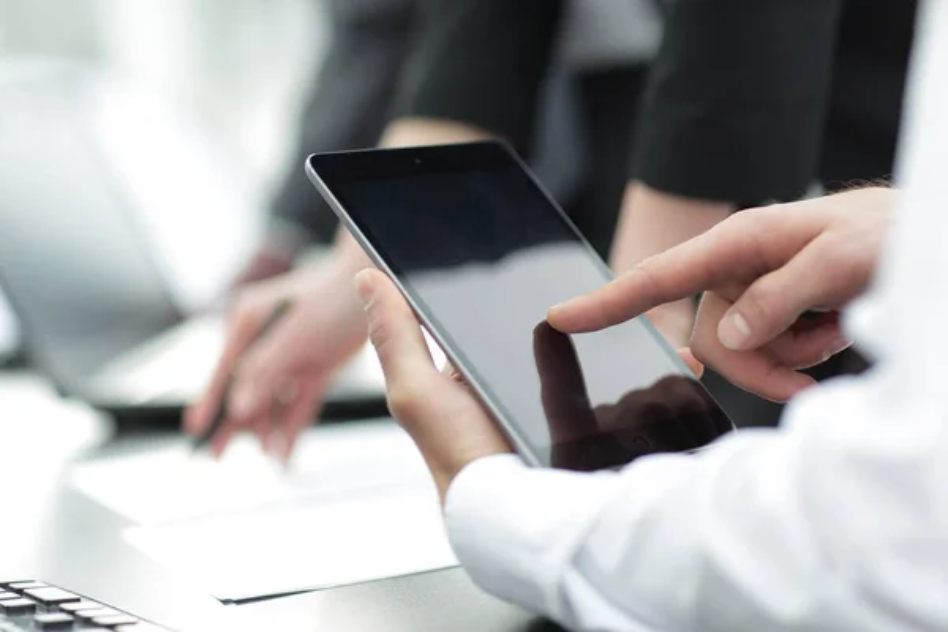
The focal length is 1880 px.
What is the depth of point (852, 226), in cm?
76.1
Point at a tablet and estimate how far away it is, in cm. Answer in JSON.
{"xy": [506, 297], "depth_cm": 79.5}
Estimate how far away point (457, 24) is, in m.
1.227
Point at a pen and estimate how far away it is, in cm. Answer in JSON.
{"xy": [226, 392], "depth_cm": 114.2}
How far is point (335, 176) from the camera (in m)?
0.800
